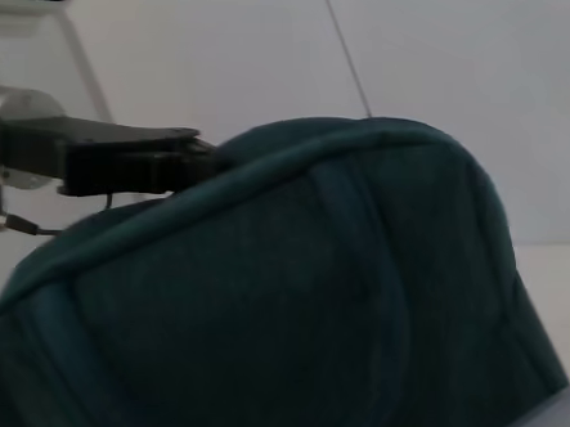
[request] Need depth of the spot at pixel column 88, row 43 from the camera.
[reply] 1.215 meters.
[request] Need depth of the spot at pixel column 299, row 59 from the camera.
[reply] 0.792 meters.
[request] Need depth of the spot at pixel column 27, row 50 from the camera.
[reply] 1.243 meters.
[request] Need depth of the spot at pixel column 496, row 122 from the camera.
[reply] 0.614 meters.
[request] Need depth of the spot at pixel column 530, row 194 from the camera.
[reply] 0.615 meters.
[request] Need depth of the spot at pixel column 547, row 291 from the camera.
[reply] 0.583 meters.
